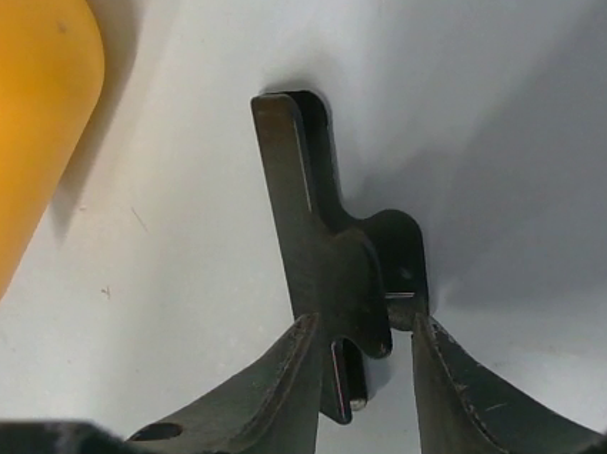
(1) Measure the sideways offset of the yellow scoop from the jaws. Use meters.
Solution: 0.084 m to the left
(2) At what distance from the camera does the yellow scoop appear, in meters?
Solution: 0.128 m
